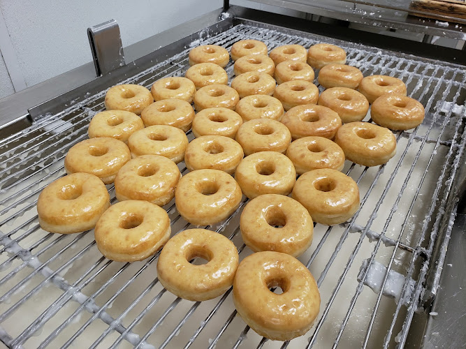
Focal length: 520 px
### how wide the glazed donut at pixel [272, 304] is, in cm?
9.0 cm

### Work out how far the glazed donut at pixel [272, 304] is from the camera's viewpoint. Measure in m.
0.480 m

